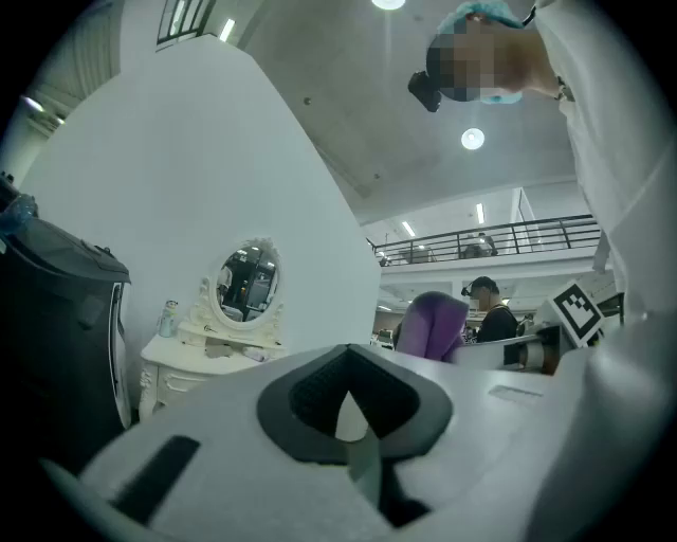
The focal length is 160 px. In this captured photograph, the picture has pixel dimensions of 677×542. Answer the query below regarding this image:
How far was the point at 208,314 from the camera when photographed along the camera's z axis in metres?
0.861

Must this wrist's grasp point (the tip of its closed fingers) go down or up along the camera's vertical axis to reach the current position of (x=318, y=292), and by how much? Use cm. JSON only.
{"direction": "down", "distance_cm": 18.7}

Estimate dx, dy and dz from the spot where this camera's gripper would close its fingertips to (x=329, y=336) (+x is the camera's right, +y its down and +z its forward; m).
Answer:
(-0.159, 0.667, 1.513)

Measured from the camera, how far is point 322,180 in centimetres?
172.1

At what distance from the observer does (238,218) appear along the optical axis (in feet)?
3.439

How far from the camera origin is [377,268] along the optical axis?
96.47 inches

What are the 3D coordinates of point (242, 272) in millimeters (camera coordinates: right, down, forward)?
(-775, 30, 1108)

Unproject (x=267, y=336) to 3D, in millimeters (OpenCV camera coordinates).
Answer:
(-608, 537, 1143)

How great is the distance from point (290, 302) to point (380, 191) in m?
5.019

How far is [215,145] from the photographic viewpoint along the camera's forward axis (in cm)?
87.4

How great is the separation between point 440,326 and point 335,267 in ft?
5.445

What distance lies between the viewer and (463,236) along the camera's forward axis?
3.501 meters

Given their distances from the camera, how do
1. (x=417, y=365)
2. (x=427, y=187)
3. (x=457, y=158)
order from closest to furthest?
1. (x=417, y=365)
2. (x=457, y=158)
3. (x=427, y=187)

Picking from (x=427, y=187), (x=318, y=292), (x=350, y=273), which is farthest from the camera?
(x=427, y=187)

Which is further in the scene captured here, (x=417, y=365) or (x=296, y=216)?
(x=296, y=216)

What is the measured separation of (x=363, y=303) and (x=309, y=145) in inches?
83.22

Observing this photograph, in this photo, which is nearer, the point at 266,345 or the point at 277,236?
the point at 266,345

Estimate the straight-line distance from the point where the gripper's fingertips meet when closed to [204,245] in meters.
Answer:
1.230

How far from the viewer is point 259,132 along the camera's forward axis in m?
1.152

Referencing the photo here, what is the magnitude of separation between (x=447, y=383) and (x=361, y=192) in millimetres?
5998

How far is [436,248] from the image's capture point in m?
3.883

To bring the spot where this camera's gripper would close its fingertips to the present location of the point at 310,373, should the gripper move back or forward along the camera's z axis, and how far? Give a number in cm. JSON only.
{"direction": "back", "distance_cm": 3.8}

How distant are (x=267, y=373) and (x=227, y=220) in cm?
128.6

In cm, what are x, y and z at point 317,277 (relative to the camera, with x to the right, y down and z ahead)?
(-25.7, 9.1, 157.3)

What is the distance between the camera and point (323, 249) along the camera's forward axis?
5.429 ft

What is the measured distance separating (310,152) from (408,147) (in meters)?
3.482

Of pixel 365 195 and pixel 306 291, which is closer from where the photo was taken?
pixel 306 291
